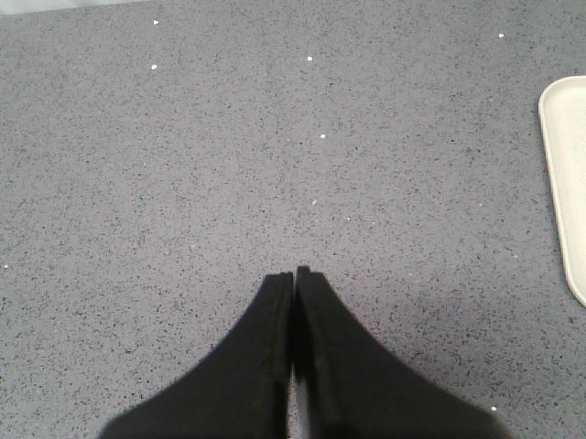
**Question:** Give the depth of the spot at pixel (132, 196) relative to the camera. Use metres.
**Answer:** 0.458

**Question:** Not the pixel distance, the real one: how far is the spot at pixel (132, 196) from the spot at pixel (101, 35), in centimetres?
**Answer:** 25.9

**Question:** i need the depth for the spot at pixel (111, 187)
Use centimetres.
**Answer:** 46.8

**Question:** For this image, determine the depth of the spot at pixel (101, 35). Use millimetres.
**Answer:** 585

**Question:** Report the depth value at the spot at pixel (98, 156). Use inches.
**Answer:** 19.3

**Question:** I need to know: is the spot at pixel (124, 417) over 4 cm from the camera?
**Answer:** Yes

